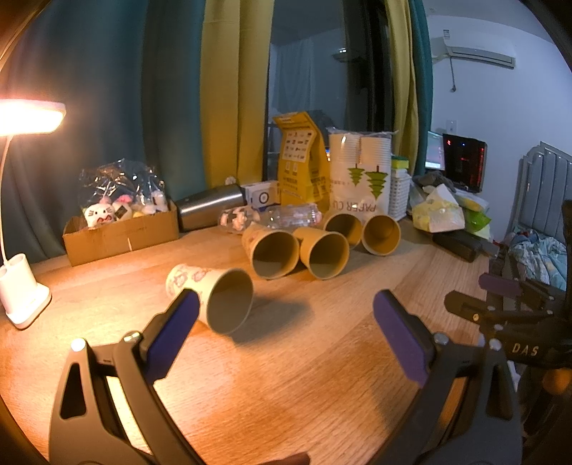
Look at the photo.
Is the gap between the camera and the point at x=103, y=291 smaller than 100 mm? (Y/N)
N
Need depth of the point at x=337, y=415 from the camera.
around 12.7 cm
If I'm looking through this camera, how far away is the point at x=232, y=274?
around 23.0 cm
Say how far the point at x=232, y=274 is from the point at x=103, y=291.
around 22.5 cm
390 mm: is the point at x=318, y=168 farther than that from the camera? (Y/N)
Y
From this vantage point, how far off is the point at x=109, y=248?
around 32.8 cm
